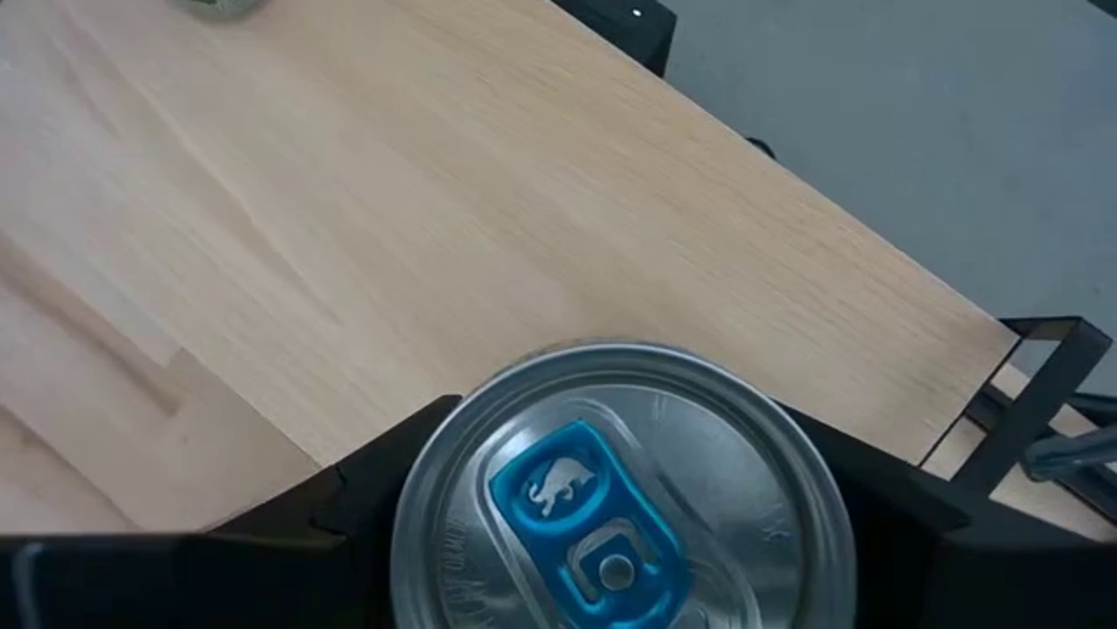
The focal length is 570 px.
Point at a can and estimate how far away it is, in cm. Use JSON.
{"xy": [622, 498], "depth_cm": 7.3}
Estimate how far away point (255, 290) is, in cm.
22.5
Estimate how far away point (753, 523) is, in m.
0.074
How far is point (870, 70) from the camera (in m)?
1.198
